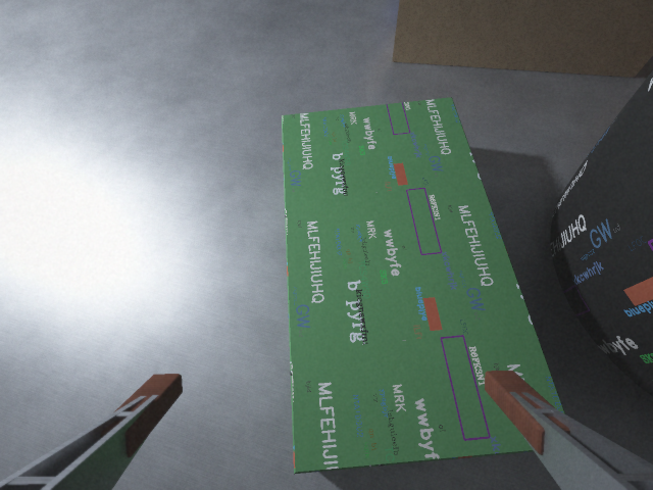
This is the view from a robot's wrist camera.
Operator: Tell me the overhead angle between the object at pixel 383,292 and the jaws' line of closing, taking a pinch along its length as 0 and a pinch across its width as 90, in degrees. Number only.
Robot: 86
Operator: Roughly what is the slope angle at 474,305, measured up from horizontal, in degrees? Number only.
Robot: 0
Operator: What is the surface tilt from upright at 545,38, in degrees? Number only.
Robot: 0
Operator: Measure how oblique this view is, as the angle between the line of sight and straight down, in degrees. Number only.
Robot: 27
